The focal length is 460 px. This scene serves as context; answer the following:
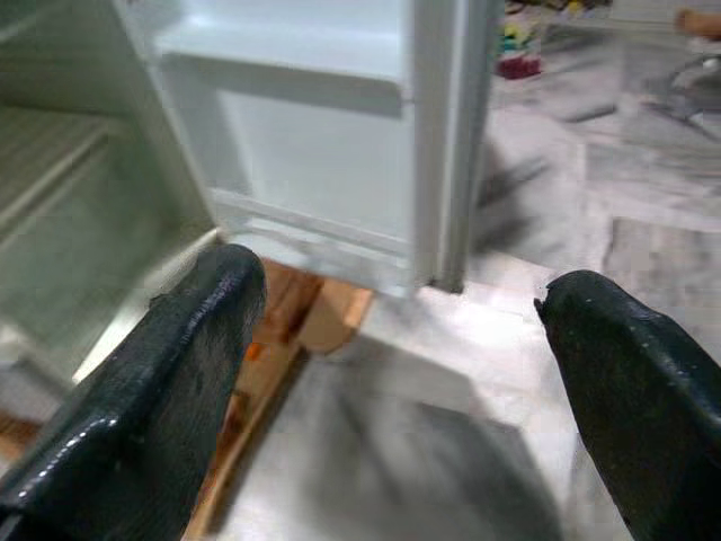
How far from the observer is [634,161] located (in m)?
1.291

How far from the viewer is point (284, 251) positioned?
0.721 meters

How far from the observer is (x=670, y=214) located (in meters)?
1.150

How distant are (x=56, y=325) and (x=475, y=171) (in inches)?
22.95

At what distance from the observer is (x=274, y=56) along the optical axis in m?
0.446

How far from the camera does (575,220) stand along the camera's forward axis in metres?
1.150

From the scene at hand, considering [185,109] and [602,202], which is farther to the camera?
[602,202]

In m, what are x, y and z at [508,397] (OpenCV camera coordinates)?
(0.287, 0.253, 0.870)

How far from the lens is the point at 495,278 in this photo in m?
1.039

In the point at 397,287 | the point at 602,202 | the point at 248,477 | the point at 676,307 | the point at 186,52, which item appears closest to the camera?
the point at 186,52

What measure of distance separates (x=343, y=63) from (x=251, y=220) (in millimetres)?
346

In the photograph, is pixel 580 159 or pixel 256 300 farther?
pixel 580 159

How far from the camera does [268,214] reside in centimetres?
67.0

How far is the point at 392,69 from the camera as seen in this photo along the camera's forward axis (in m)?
0.411

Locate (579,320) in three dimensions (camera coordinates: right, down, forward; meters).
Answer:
(0.043, 0.011, 0.088)

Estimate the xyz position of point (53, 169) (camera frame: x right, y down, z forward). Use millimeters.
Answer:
(-397, -125, 586)

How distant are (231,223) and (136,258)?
17.0 cm

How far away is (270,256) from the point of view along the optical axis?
0.739 metres

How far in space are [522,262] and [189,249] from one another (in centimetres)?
73.3

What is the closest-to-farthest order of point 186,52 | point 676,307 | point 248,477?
1. point 186,52
2. point 248,477
3. point 676,307

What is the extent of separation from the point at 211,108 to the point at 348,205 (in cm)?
21.9

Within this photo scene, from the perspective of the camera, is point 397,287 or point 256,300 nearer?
point 256,300

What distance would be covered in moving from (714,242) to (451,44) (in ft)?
3.391
